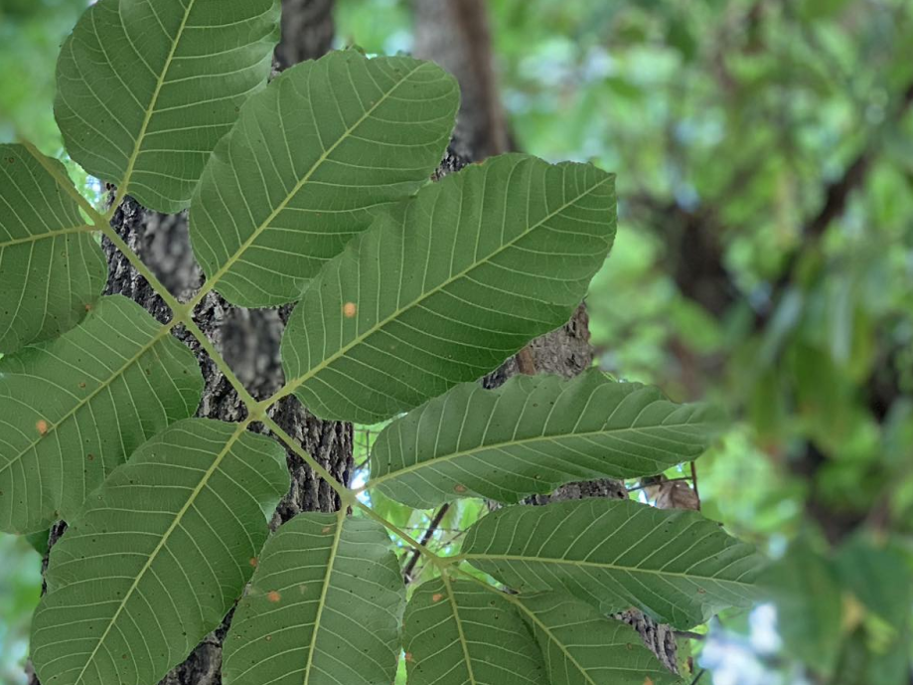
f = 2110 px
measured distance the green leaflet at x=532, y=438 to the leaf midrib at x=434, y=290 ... 5.3cm
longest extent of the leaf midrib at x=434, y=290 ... 11.0cm
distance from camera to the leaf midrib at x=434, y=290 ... 58.6cm
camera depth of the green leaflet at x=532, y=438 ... 60.4cm
